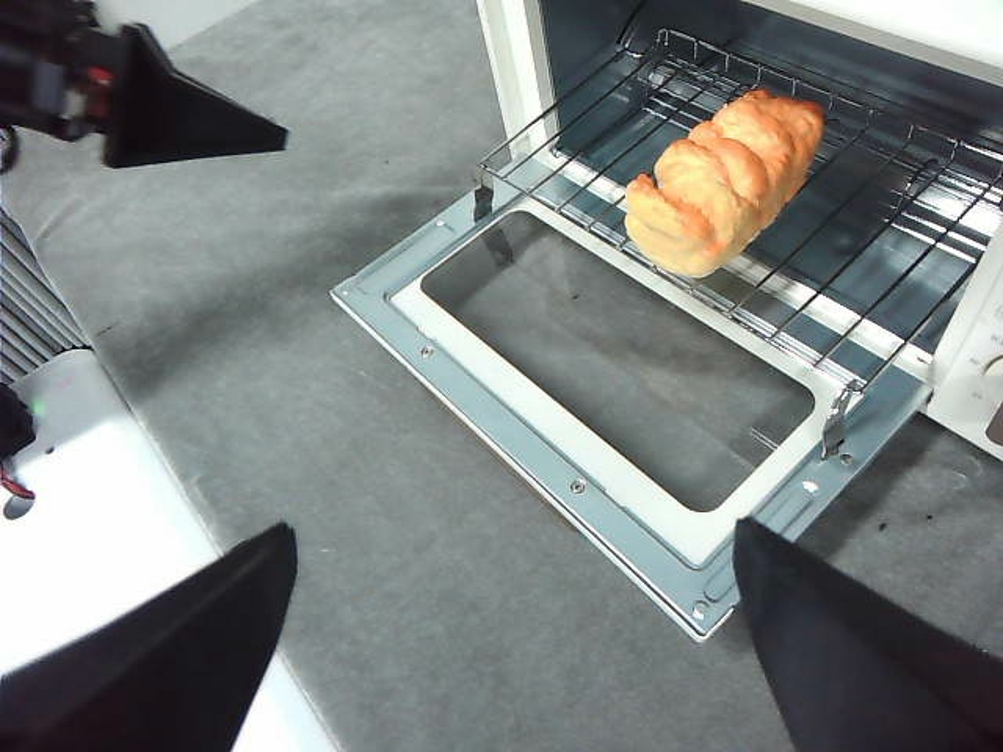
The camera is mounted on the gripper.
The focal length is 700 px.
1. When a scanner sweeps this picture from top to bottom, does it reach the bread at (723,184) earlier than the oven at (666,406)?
yes
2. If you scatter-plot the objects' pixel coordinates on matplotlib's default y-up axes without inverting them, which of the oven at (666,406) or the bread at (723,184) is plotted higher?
the oven
